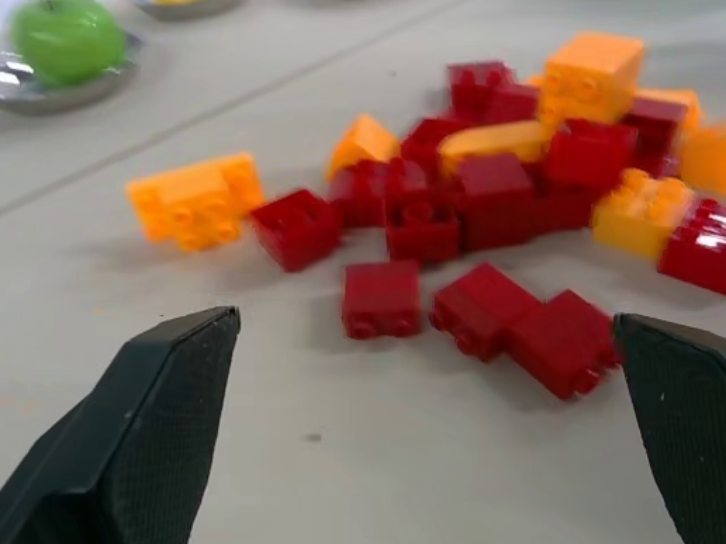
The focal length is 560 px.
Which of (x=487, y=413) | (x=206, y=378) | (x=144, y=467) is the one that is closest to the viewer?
(x=144, y=467)

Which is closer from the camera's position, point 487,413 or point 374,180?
point 487,413

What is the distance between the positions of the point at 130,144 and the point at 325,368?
24.7 cm

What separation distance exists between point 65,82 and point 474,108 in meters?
0.318

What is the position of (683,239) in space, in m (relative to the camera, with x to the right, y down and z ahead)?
(0.128, -0.013, 0.215)

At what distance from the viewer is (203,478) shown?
0.084 m

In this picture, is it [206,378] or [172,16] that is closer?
[206,378]

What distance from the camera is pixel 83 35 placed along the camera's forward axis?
1.407ft

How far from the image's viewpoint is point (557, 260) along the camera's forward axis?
24.2cm

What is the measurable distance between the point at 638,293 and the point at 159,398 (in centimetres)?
20.4

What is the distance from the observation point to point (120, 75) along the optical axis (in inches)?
17.64

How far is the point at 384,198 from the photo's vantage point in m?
0.247

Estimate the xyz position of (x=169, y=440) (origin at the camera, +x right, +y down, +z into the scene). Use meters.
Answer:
(-0.025, 0.022, 0.071)

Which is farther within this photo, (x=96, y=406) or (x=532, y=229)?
(x=532, y=229)

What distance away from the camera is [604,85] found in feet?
0.774

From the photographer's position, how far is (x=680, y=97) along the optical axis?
0.934 ft

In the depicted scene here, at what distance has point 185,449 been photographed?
2.99 inches

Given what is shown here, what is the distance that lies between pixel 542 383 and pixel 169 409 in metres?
0.151

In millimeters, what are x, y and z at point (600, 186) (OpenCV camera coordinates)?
(103, -37, 237)

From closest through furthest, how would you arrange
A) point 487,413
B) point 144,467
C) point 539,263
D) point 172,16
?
point 144,467, point 487,413, point 539,263, point 172,16

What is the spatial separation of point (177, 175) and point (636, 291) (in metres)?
0.216

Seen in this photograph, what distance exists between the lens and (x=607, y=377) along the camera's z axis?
0.617ft

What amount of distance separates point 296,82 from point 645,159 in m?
0.257
